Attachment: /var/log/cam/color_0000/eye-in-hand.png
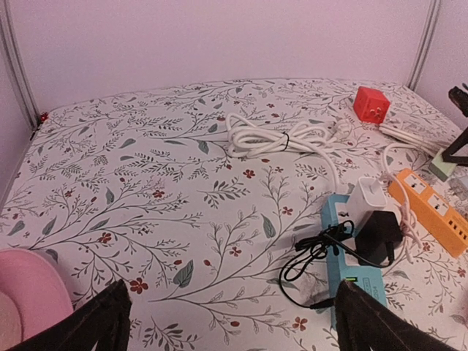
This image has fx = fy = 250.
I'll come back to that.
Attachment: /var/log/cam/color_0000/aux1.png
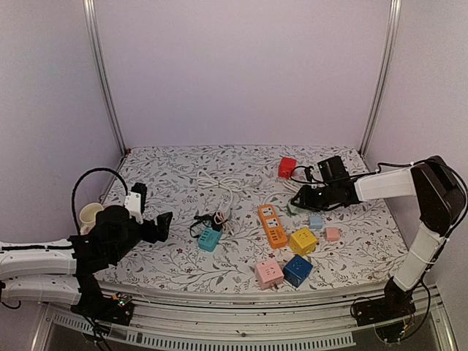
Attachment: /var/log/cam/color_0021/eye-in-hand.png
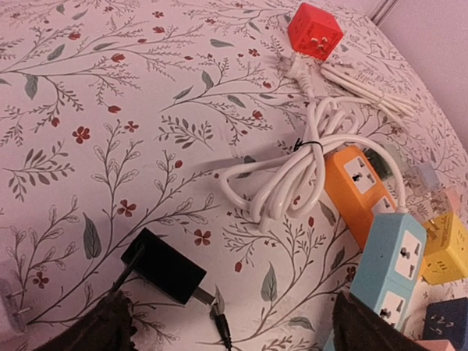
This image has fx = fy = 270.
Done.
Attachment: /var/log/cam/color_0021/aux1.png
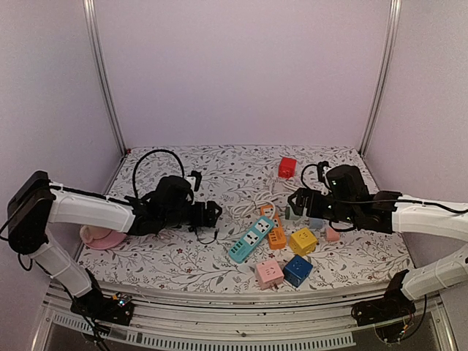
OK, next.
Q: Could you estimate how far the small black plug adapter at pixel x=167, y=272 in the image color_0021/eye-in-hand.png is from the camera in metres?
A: 0.165 metres
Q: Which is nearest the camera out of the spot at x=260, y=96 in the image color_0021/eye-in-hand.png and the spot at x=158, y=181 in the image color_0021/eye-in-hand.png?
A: the spot at x=158, y=181 in the image color_0021/eye-in-hand.png
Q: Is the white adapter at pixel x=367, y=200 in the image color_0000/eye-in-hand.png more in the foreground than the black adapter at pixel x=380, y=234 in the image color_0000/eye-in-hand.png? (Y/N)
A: N
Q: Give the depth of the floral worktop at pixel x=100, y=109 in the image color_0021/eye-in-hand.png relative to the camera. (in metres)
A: 0.219 metres
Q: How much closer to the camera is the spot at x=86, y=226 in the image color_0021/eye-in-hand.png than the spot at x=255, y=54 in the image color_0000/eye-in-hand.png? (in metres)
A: 0.383 metres
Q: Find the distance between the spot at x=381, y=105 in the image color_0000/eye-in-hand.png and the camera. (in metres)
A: 0.451 metres
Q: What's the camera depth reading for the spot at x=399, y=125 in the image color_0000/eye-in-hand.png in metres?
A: 0.492 metres
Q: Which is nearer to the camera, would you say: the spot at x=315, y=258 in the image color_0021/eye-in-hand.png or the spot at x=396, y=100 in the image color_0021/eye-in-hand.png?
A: the spot at x=315, y=258 in the image color_0021/eye-in-hand.png
